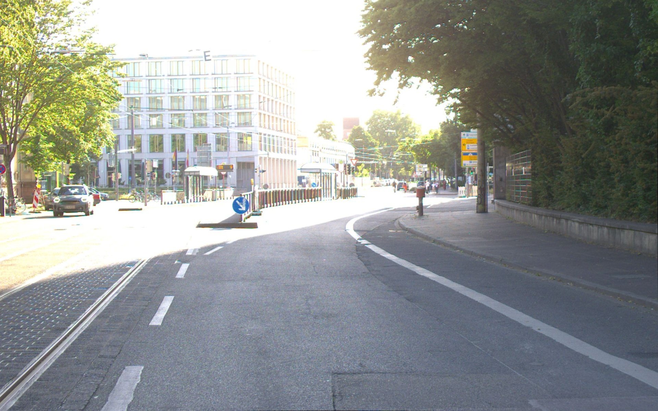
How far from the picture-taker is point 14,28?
1588 inches

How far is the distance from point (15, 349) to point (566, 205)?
2710 centimetres

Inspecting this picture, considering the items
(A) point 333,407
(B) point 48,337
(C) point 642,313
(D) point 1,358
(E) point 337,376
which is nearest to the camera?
(A) point 333,407

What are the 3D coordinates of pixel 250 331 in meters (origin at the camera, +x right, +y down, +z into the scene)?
(-0.79, 1.34, 12.20)

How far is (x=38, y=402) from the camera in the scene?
8.41 metres

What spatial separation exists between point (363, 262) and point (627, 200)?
7.41m

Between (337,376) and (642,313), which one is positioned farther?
(642,313)

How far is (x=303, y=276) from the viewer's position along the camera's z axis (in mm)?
18909

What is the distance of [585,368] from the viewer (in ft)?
32.7

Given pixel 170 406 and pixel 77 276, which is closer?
pixel 170 406

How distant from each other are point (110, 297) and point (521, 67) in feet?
67.2

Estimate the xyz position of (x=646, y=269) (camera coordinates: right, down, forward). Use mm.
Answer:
(5160, 1091, 18945)

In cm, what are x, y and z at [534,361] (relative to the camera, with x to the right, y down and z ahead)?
(184, 142, 1043)

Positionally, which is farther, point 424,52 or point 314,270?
point 424,52

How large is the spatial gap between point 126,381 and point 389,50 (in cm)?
2691

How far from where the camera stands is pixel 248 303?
1484 centimetres

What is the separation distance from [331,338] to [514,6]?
16787mm

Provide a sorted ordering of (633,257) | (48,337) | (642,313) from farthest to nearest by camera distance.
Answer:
1. (633,257)
2. (642,313)
3. (48,337)

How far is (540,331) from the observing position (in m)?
12.4

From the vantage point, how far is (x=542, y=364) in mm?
10123

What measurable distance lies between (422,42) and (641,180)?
33.0 feet

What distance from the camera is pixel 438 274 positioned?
64.5ft

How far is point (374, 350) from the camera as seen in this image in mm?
10811
